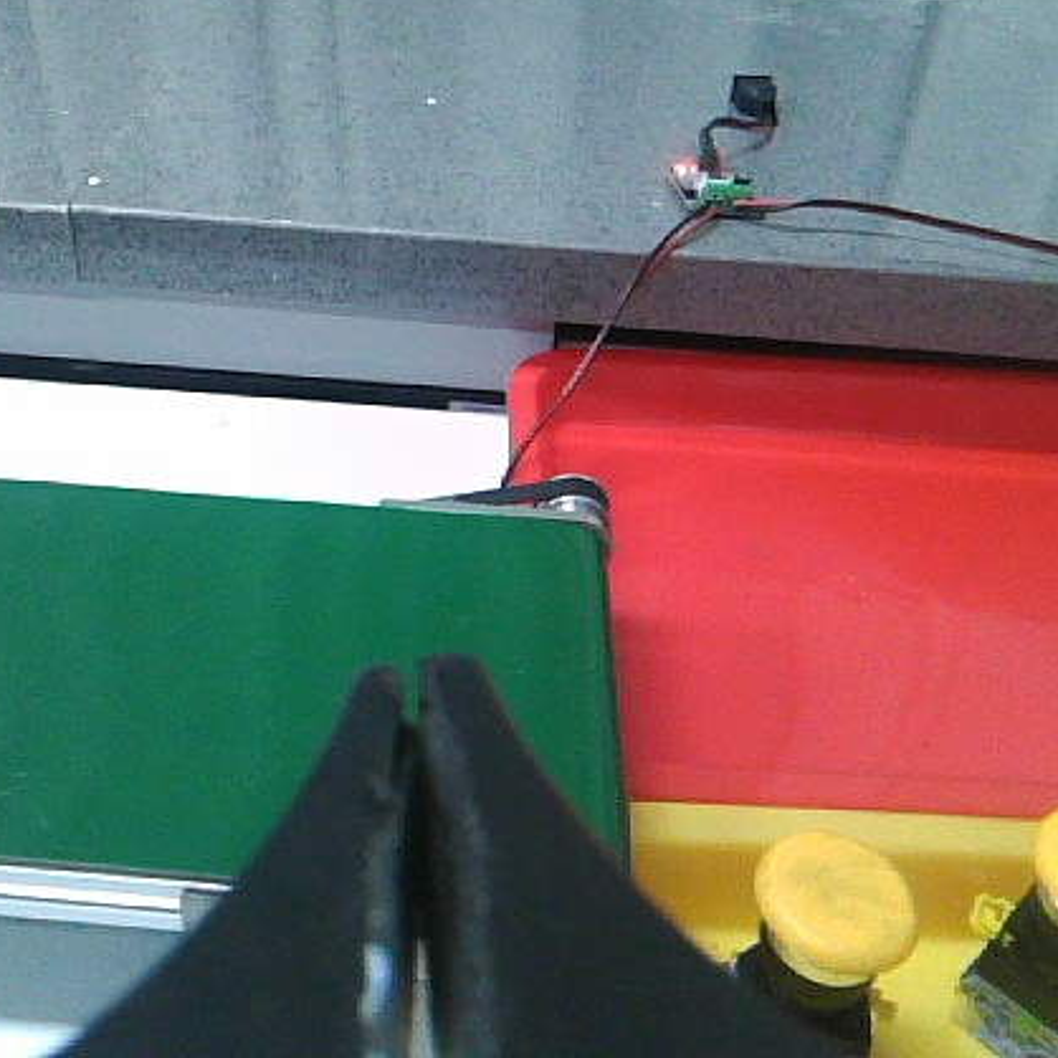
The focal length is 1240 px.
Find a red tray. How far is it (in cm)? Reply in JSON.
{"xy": [909, 588], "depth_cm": 50.6}
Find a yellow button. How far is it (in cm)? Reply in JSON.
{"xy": [836, 904], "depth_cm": 29.9}
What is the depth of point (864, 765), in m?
0.43
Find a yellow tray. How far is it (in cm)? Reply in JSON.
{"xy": [697, 854], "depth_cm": 37.0}
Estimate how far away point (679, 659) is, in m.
0.47
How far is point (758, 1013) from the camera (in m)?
0.06
